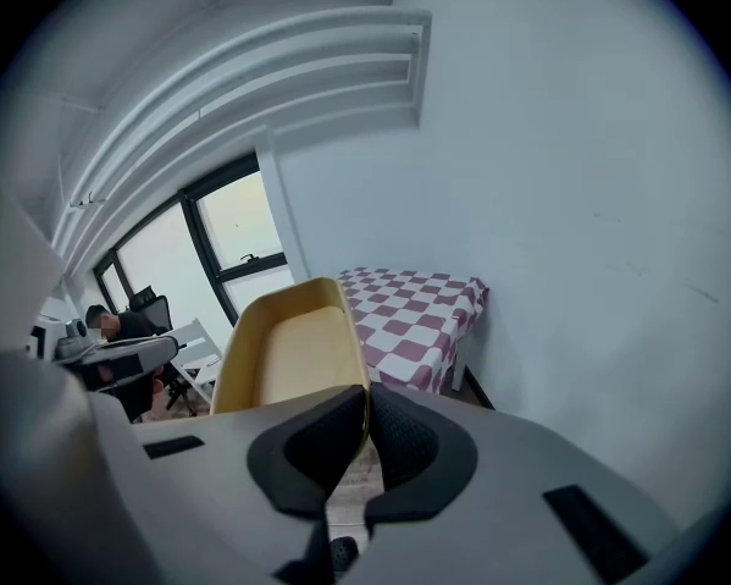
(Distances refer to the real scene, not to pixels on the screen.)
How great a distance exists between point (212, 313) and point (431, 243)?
2195 millimetres

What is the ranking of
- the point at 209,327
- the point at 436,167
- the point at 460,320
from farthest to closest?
the point at 209,327 > the point at 436,167 > the point at 460,320

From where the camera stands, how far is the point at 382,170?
102.7 centimetres

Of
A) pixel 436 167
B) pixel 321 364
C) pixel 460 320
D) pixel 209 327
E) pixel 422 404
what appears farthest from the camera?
pixel 209 327

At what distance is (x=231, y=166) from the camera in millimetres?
1100

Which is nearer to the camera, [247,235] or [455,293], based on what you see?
[455,293]

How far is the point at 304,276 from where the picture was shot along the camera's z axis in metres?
1.249

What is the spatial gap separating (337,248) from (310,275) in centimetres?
27.6

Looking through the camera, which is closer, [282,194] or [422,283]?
[422,283]

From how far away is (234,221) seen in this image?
1.328m

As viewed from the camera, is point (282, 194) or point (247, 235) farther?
point (247, 235)

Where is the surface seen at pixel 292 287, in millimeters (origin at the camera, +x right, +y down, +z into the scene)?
(-78, -5, 189)

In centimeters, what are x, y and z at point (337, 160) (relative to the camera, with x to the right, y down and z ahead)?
(-17.6, -81.2, 99.1)

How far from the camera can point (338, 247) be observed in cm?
122.1

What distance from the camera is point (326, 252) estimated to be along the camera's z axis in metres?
1.230

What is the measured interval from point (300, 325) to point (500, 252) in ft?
2.416

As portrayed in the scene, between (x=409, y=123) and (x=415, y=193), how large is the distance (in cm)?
46.0

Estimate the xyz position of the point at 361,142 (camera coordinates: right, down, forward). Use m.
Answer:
(-0.027, -0.922, 0.950)

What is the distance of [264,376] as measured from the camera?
15.3 centimetres

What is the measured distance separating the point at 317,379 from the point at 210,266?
6.250ft

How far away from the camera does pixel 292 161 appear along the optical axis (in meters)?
0.974

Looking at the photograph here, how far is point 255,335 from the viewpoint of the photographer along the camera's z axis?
0.174 metres

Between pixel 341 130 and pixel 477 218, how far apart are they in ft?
3.124
